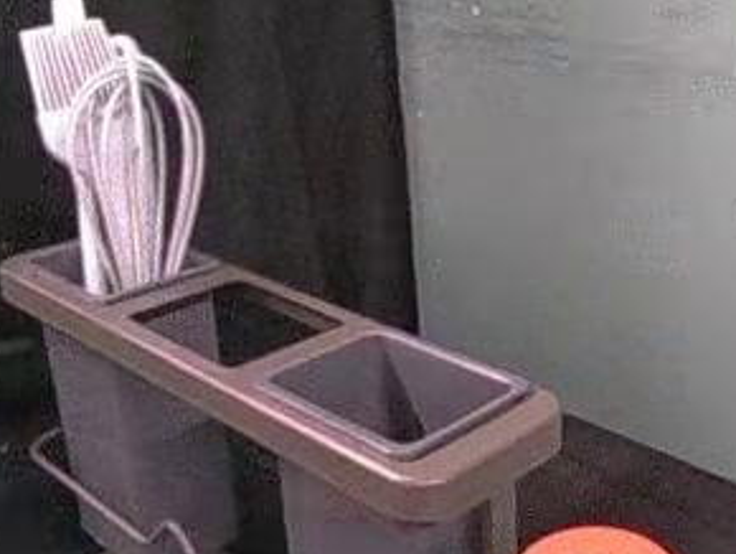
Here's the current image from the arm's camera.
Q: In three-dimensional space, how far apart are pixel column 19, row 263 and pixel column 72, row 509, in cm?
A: 18.0 centimetres
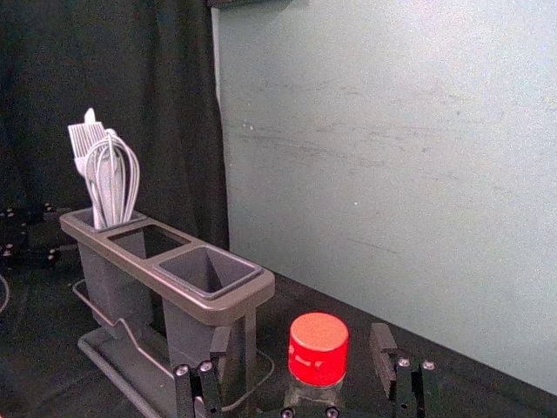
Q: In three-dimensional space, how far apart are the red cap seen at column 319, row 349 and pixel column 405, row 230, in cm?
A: 60.4 centimetres
